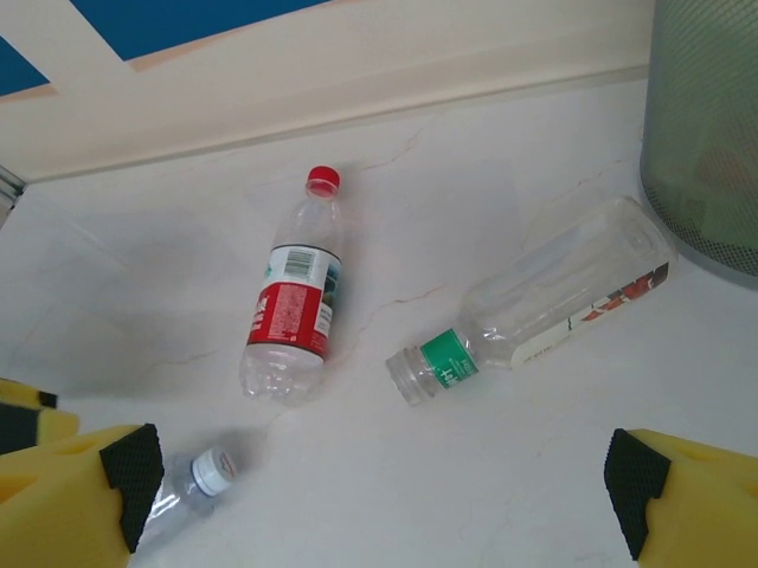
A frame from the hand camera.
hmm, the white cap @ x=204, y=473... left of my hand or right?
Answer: left
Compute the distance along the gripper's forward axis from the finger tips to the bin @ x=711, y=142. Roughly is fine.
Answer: 20 cm
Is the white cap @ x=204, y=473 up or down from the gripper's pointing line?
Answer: down
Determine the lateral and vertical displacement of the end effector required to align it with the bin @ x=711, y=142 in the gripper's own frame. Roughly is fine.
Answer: 18 cm right and 3 cm up
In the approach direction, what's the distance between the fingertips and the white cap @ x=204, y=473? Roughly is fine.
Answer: 18 cm
